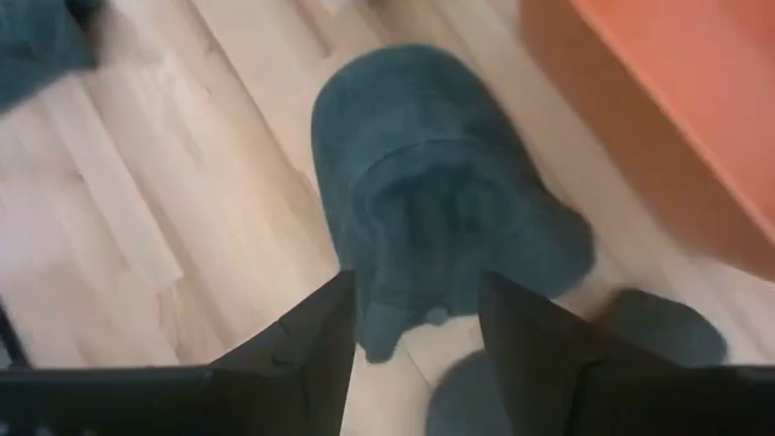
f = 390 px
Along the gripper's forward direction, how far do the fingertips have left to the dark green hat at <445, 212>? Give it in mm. 149 mm.
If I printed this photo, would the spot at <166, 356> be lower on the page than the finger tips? Yes.
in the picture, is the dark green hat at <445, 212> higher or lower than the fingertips Higher.
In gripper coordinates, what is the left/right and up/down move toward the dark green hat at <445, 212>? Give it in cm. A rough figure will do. Right 3 cm and down 3 cm.
